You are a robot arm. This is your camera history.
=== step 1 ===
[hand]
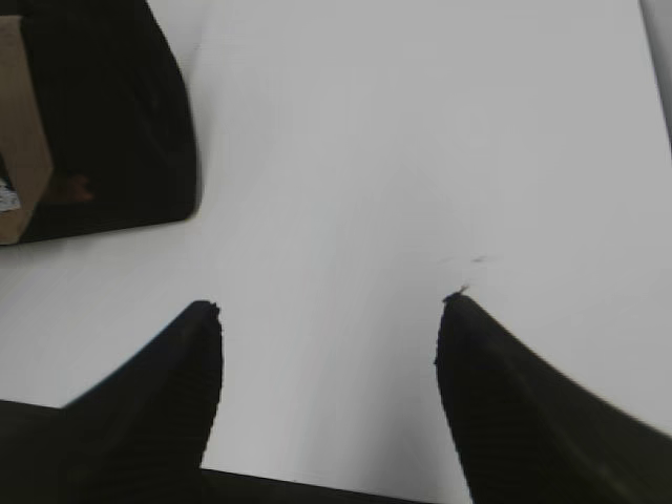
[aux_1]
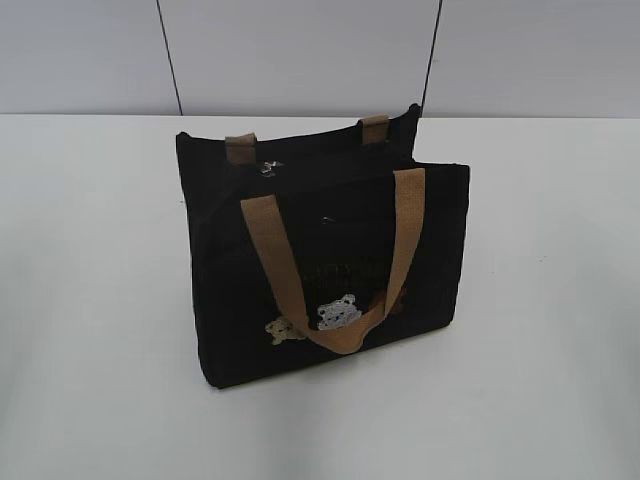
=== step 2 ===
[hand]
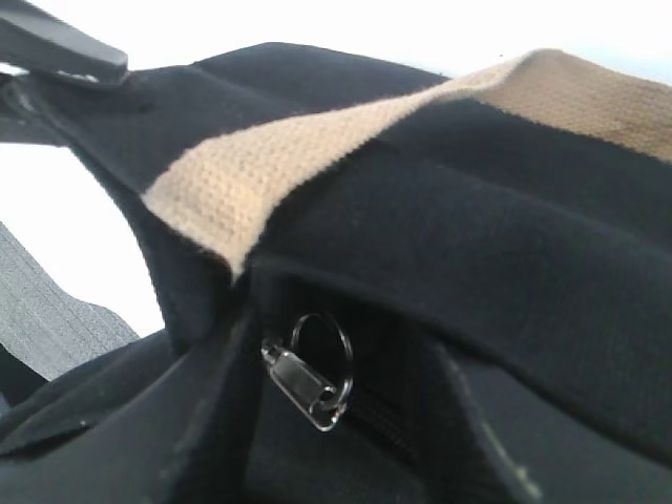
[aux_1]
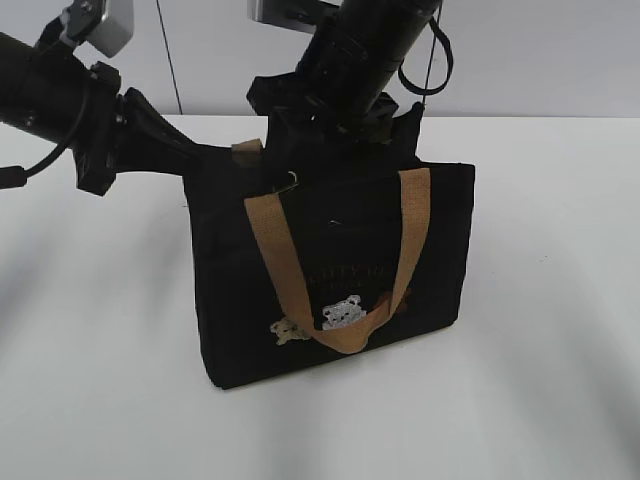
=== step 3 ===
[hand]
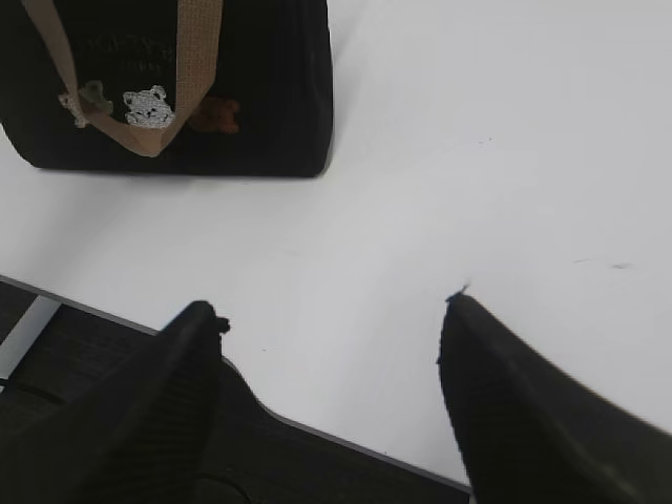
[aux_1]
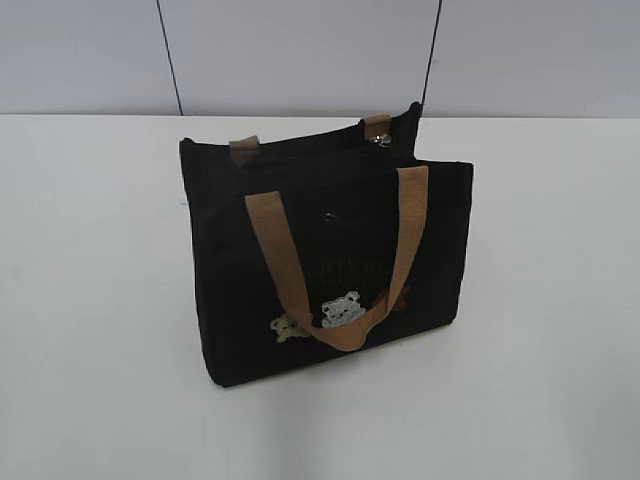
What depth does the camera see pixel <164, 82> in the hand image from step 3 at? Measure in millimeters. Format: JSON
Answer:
{"value_mm": 358}
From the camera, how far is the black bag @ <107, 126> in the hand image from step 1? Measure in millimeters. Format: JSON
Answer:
{"value_mm": 328}
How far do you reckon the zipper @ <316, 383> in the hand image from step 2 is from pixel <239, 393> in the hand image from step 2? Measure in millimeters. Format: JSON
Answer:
{"value_mm": 19}
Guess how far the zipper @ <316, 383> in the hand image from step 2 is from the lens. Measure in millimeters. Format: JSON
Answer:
{"value_mm": 111}
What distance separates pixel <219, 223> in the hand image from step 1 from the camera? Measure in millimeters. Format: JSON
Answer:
{"value_mm": 439}
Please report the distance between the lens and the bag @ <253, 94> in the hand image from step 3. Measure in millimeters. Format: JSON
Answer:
{"value_mm": 363}
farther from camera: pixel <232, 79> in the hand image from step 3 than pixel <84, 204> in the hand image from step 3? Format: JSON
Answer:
{"value": false}
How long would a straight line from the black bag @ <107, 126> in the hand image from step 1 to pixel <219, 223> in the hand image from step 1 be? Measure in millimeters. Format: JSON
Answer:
{"value_mm": 133}
